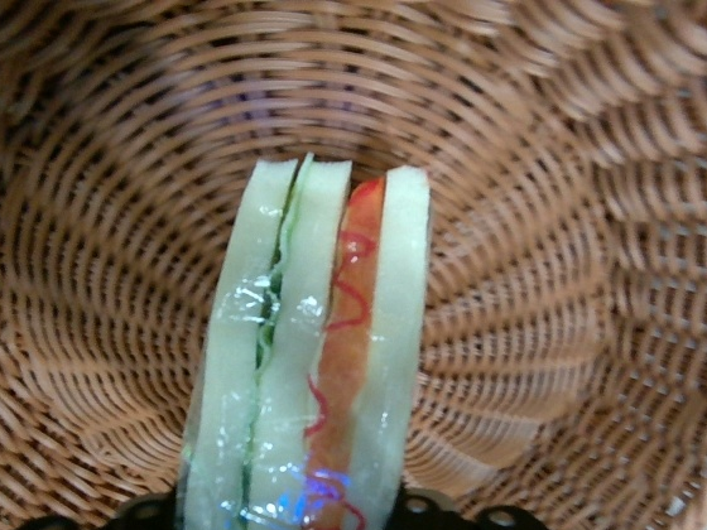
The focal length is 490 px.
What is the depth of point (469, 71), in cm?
13.2
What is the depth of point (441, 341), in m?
0.17
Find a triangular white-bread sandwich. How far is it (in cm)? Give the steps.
Pixel: (297, 423)
Endpoints: (201, 371), (411, 404)
Apparent size = √((411 − 201)² + (404 − 371)²) = 213 px
True size ≈ 4.9 cm
Distance = focal length × true size / apparent size = 490 × 4.9 / 213 = 11.3 cm
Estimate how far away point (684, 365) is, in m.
0.16
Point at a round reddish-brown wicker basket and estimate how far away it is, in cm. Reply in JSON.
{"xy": [581, 131], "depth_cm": 13.8}
